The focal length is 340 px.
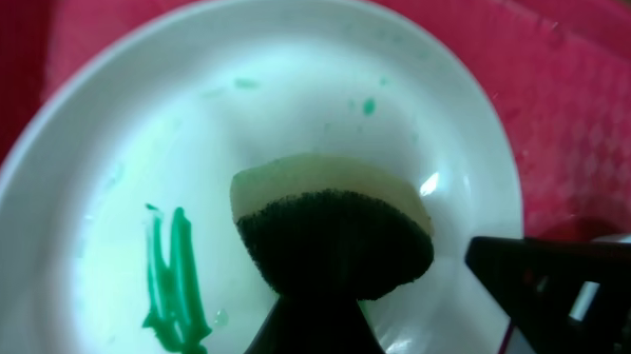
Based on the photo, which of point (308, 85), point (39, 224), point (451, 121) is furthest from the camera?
point (451, 121)

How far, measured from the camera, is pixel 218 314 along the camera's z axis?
0.119 m

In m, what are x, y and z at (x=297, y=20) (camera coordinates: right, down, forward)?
(-0.007, -0.056, 0.122)

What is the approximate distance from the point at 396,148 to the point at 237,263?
0.079m

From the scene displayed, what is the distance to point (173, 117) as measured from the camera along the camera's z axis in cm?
11.2

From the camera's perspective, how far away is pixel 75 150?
10.2 cm

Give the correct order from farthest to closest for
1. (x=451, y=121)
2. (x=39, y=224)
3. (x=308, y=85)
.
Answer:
1. (x=451, y=121)
2. (x=308, y=85)
3. (x=39, y=224)

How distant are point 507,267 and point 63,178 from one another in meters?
0.166

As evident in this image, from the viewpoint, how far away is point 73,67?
99mm

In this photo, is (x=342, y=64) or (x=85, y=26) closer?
(x=85, y=26)

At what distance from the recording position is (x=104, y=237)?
0.108 meters

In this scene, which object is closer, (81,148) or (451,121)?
(81,148)

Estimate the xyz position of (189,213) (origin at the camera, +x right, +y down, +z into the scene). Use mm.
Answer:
(-42, 12, 114)

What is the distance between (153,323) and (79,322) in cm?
2.2

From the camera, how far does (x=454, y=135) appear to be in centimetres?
15.4

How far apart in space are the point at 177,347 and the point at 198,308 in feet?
0.047

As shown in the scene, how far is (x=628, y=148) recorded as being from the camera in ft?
0.694

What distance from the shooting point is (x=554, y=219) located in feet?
0.627

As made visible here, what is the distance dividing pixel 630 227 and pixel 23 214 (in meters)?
0.318

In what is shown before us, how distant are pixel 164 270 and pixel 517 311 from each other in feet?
0.449

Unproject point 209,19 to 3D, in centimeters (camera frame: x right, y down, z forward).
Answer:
(-3.3, -5.0, 10.8)

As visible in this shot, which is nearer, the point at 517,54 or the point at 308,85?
the point at 308,85

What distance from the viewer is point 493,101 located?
0.535ft
